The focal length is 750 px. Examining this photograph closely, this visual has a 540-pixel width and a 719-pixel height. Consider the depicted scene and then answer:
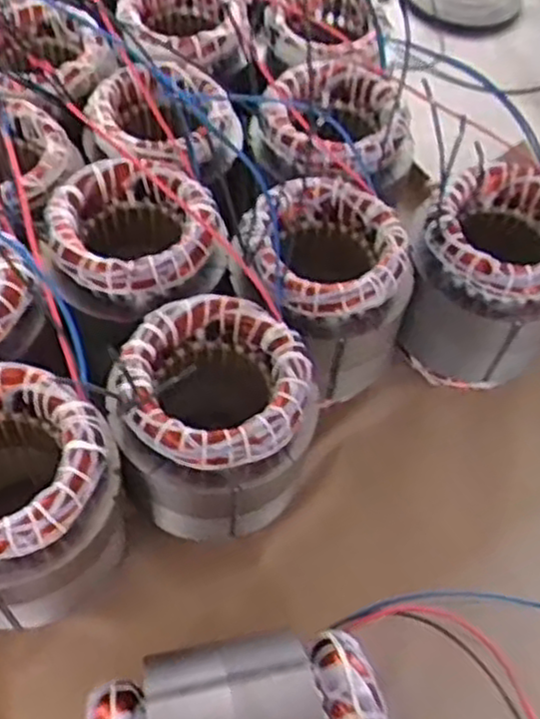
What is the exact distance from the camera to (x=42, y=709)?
563 millimetres

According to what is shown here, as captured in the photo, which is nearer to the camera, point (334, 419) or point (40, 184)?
point (40, 184)

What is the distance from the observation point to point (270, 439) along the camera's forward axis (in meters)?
0.52

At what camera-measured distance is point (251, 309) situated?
57.0cm

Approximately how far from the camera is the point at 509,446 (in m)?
0.74

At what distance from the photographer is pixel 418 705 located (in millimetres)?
604

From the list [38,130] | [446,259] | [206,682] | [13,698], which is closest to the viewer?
[206,682]

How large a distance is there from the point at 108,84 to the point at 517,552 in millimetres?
605

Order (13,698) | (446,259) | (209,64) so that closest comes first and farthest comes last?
1. (13,698)
2. (446,259)
3. (209,64)

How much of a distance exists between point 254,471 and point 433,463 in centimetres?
27.3

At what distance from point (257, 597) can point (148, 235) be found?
334 mm

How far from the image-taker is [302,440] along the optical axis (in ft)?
1.78

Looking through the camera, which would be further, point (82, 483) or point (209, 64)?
point (209, 64)

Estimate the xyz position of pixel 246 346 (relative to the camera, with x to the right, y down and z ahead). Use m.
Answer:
(-0.019, -0.010, 0.583)

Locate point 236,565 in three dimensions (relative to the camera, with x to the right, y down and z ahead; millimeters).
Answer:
(-29, 175, 632)

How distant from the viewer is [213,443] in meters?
0.51

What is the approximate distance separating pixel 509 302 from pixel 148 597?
39.0cm

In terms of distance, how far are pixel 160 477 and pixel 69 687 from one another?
7.46 inches

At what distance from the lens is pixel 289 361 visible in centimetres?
54.6

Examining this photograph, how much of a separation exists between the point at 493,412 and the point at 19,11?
63.9cm

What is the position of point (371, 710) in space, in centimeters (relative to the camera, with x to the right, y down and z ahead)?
(6.1, 21.1, 44.5)

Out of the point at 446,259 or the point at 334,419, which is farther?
the point at 334,419

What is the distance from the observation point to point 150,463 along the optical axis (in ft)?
1.76
